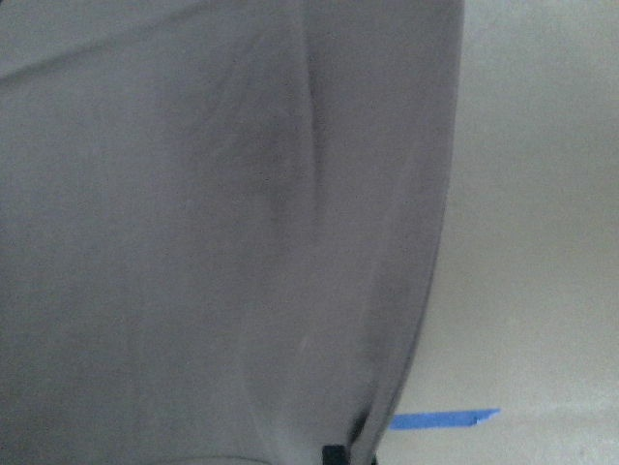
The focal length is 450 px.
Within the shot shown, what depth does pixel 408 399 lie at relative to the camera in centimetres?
28.5

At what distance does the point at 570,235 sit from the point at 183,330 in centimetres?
24.7

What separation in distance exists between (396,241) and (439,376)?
3.48 inches

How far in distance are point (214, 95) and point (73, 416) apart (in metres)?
0.240

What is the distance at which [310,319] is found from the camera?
0.917ft

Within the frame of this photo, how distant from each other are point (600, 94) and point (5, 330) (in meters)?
0.413

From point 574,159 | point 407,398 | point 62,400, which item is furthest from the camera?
point 62,400

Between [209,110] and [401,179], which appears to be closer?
[401,179]

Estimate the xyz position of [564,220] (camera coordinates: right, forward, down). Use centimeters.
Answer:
(14.8, 26.1, -0.6)

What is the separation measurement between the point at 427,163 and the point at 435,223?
1.49 inches

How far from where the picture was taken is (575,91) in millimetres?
258

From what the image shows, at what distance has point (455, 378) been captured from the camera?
10.93 inches

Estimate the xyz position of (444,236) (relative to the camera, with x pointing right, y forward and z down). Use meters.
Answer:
(0.083, 0.277, 0.004)

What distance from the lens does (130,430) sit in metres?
0.299

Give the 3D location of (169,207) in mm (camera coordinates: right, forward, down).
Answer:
(-97, 306, -16)

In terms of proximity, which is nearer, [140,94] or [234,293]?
[234,293]

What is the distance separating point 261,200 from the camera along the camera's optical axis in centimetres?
29.6

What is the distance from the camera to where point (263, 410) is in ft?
0.909

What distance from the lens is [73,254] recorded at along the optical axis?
1.037ft

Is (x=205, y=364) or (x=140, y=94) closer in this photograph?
(x=205, y=364)

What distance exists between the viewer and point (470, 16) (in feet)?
0.892

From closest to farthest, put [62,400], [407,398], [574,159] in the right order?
[574,159], [407,398], [62,400]

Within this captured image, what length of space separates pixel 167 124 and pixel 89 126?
0.199ft
